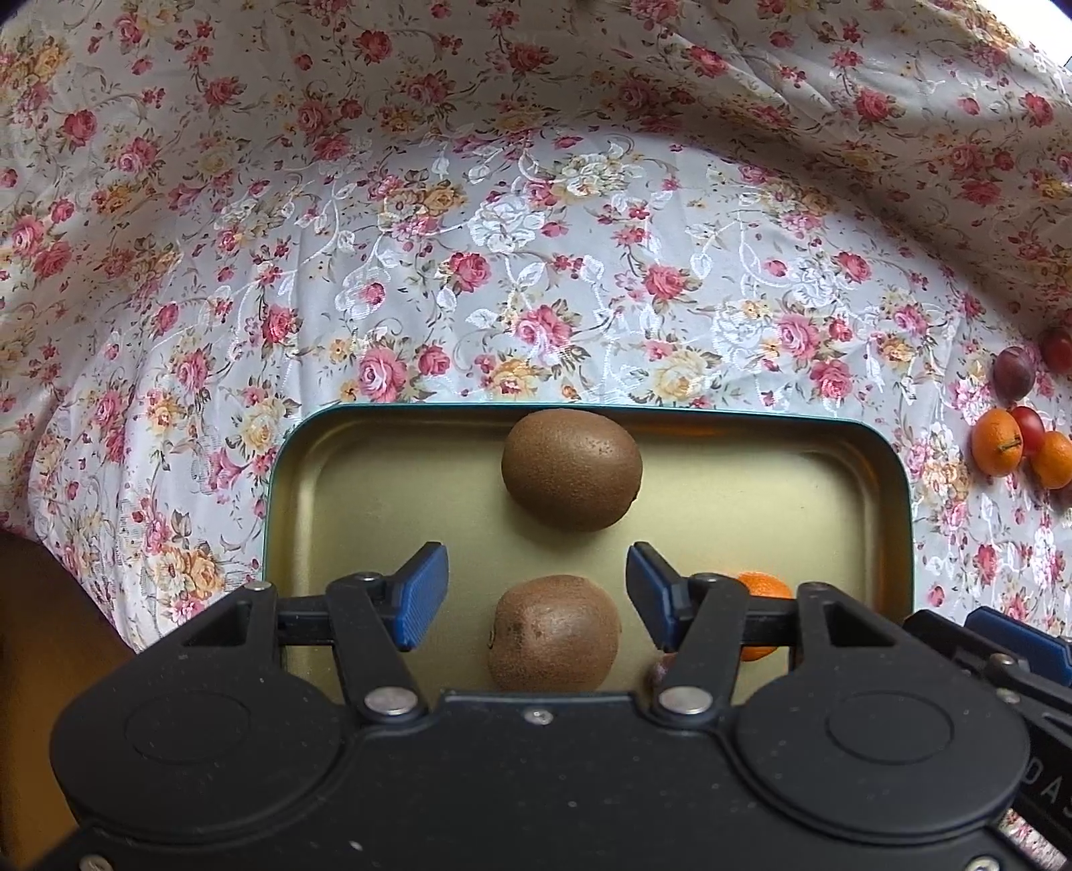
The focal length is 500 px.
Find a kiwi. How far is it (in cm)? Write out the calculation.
Location: (571, 467)
Endpoints: (503, 453), (639, 487)
Size in pixels = √((639 − 503)² + (487 − 453)²) = 140 px
Physical size ≈ 5.7 cm
Distance from the camera = focal length × physical size ÷ size in pixels = 500 × 5.7 ÷ 140 = 20.4 cm
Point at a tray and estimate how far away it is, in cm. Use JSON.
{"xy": [798, 500], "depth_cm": 23.5}
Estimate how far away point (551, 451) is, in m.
0.196
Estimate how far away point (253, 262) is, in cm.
27.6
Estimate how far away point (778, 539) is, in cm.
23.1
